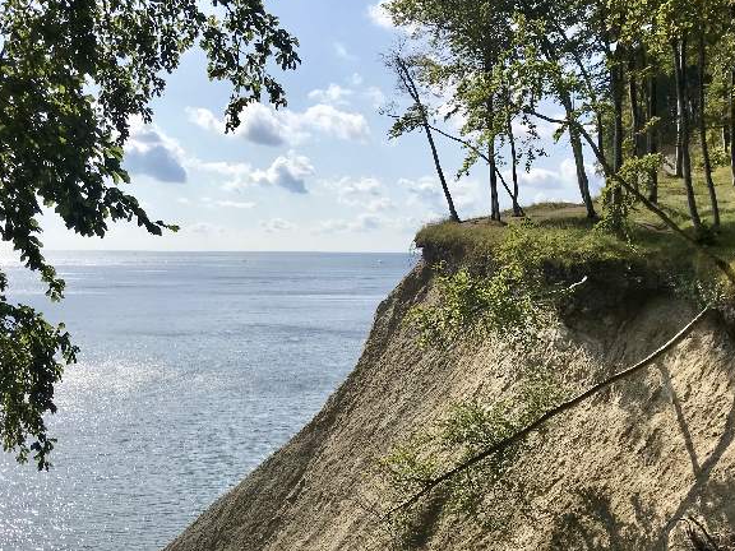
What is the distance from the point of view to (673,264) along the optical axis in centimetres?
1924

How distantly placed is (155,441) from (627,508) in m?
46.6

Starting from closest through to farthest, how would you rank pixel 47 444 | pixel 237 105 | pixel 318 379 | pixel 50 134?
pixel 50 134 < pixel 47 444 < pixel 237 105 < pixel 318 379

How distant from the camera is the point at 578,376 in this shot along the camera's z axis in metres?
20.6

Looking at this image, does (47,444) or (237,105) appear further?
(237,105)

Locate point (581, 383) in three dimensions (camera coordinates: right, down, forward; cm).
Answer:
(630, 322, 2034)

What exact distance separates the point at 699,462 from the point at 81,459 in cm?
4975

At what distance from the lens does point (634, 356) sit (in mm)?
18934

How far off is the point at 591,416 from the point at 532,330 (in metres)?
4.88

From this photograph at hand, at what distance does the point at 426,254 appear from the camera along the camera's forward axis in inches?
1448

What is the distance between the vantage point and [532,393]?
18035mm

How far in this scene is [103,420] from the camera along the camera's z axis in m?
61.7

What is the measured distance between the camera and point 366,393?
34193 millimetres

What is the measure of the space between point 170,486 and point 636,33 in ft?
138

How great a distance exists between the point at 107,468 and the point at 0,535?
29.7 feet

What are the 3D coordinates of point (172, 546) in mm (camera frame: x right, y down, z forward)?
(-10280, 14327, 34126)

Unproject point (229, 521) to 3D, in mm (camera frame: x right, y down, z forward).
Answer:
(-7152, 12671, 33581)

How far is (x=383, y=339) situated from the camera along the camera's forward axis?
36.5m

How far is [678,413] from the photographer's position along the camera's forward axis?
53.3 feet

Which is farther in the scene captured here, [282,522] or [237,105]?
[282,522]

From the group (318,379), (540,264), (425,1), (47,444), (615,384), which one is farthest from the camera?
(318,379)

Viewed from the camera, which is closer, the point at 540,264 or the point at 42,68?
the point at 42,68

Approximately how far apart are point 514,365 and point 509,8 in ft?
52.1
